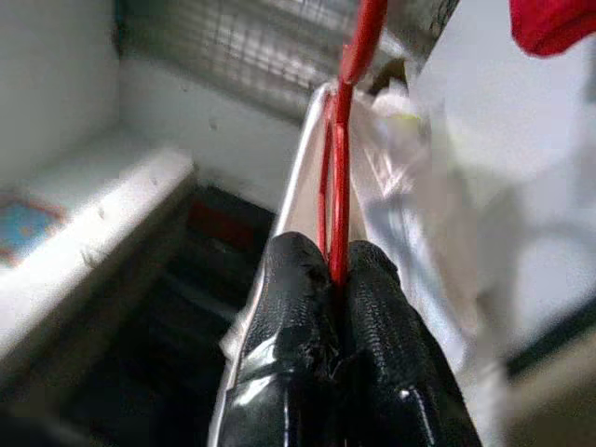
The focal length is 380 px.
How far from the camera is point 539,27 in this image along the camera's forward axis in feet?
0.506

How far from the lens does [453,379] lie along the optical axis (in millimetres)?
61

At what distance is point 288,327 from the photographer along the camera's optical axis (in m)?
0.061

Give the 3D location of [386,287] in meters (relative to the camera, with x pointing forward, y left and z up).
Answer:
(0.072, -0.017, -0.013)

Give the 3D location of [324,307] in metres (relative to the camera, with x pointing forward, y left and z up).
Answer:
(0.065, -0.004, -0.015)

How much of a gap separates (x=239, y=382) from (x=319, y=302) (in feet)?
0.060

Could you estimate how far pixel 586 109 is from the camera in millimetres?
195

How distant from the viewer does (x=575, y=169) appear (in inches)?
7.21

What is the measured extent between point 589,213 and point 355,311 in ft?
0.490

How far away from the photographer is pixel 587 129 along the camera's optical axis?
0.617 ft

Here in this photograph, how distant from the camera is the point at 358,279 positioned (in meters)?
0.075

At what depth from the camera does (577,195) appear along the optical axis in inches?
6.87

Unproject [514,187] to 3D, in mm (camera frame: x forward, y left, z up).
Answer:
(229, -132, 20)

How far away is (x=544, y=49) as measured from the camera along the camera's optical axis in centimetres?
15.9
